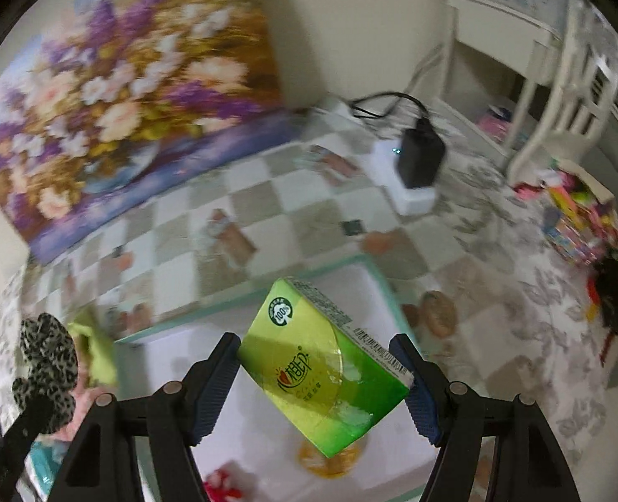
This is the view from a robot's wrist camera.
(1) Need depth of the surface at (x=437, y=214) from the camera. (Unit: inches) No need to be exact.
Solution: 12 in
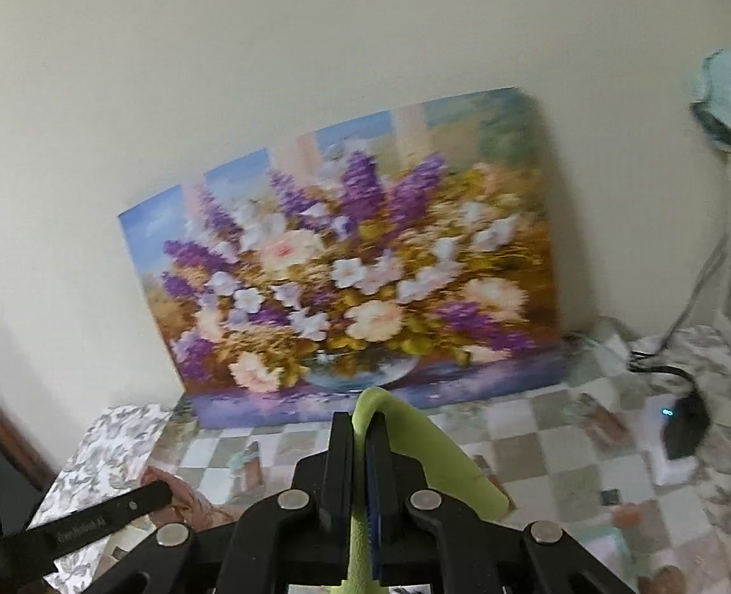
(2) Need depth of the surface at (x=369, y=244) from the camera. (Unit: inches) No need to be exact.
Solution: 19 in
